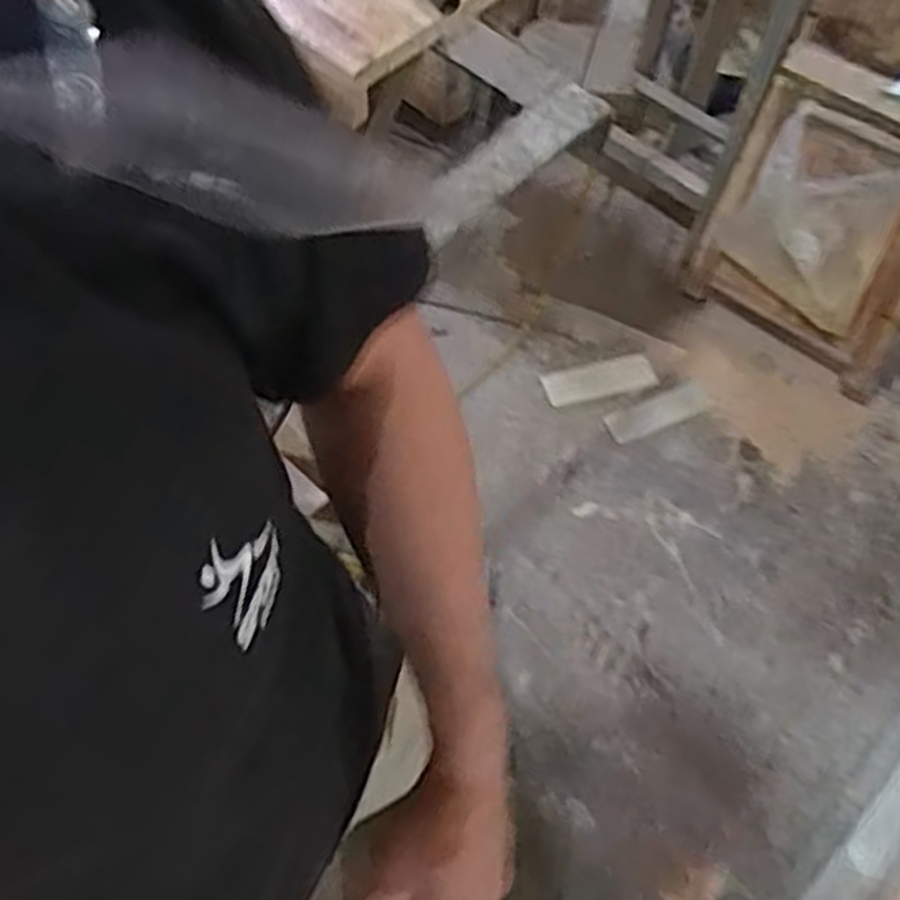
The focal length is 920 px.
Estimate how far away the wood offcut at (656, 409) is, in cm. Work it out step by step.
Opposite edges: (608, 432), (706, 393)
Real size ≈ 19.7 cm
Size in the image = √((706 - 608)² + (432 - 393)²) = 105 px
Distance = focal length × real size / size in the image = 920 × 19.7 / 105 = 172.6 cm
